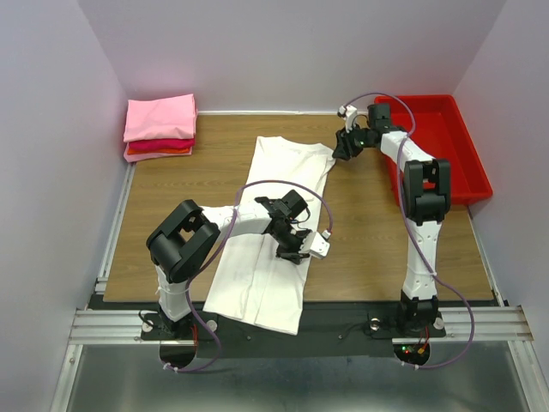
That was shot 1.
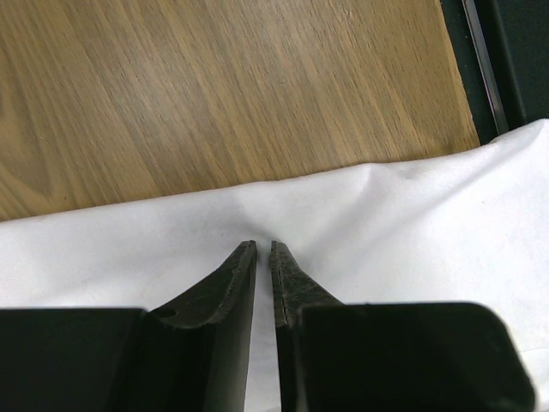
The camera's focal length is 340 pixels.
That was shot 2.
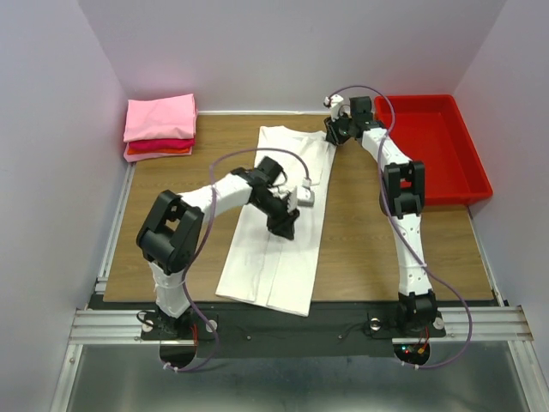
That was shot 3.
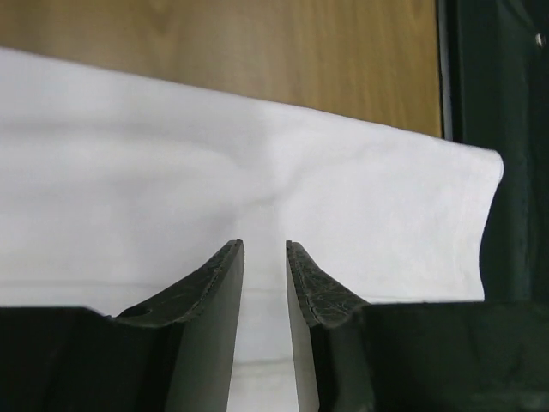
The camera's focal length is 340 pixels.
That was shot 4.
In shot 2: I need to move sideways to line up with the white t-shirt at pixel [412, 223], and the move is 6.7 cm right.
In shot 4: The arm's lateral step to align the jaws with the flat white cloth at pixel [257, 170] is 0.6 cm left.
